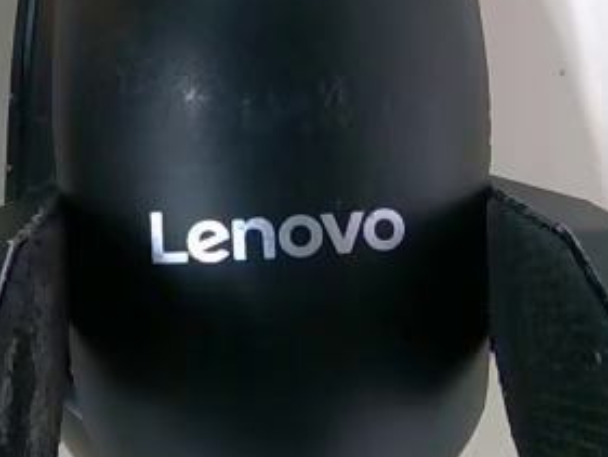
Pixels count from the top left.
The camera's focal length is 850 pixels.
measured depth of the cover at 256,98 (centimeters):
8.8
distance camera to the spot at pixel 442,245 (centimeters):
9.3
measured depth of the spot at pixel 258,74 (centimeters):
8.9
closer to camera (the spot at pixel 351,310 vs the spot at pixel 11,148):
spot at pixel 351,310
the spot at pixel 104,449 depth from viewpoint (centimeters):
9.9
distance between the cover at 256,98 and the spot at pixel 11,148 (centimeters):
4.3
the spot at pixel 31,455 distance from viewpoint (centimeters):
7.4
